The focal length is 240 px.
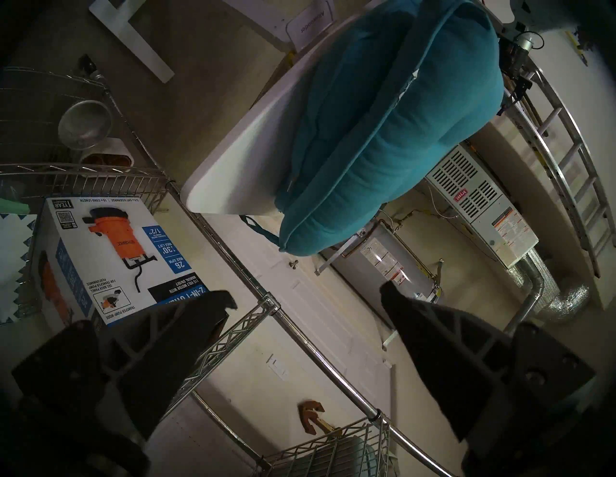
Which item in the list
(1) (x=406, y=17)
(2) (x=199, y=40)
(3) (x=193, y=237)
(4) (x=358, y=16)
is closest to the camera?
(1) (x=406, y=17)

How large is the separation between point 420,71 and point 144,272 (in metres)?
0.461

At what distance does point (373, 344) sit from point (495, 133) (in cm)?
189.0

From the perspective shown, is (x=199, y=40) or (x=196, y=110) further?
(x=196, y=110)

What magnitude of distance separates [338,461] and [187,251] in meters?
1.046

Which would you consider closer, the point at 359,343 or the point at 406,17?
the point at 406,17

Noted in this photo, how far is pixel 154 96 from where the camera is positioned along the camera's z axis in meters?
0.861

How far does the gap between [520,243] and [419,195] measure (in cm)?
101.3

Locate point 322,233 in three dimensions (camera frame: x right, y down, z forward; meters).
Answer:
(0.029, 0.001, 0.372)

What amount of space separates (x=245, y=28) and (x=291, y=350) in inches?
59.93

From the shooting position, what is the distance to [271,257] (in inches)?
68.41

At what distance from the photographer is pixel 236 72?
1068 millimetres

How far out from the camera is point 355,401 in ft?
1.487

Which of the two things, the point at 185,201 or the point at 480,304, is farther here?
the point at 480,304

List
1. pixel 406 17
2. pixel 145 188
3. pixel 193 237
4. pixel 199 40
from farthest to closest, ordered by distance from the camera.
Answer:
pixel 193 237, pixel 199 40, pixel 145 188, pixel 406 17

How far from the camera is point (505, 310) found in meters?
2.216

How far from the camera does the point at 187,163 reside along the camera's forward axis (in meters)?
1.347

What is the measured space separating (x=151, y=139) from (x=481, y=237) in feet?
7.235

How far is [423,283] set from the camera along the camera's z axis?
2012 millimetres

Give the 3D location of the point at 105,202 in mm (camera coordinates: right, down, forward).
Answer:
(-373, -56, 390)

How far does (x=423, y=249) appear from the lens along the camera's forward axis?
239.4cm

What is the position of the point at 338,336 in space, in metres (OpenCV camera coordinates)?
(0.238, 0.737, 1.611)

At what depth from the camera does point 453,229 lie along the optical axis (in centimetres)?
228.5
